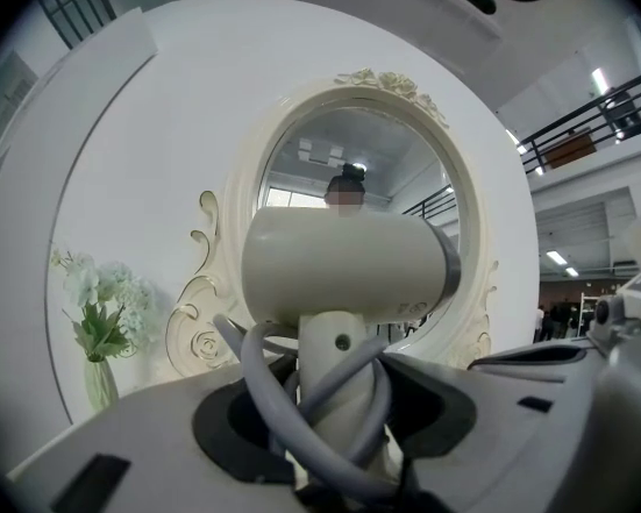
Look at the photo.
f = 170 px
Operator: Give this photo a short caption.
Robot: Hair dryer before an ornate mirror
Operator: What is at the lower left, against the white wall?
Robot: It is a vase holding pale flowers with green leaves.
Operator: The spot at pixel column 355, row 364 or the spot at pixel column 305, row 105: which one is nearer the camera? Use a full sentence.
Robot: Of the spot at pixel column 355, row 364 and the spot at pixel column 305, row 105, the lower depth value goes to the spot at pixel column 355, row 364.
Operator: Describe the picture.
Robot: A wide-angle view shows a pale hair dryer with a grey cord in front of an ornate white oval mirror, with a vase of flowers to the left and a railed upper level to the right.
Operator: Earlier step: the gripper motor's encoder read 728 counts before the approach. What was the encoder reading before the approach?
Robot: The encoder read 728 counts.
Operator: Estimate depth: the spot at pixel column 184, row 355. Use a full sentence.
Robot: The spot at pixel column 184, row 355 is at a depth of 20.5 centimeters.
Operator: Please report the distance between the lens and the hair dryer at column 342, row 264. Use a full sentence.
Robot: The hair dryer at column 342, row 264 sits 8.9 centimeters from the camera.
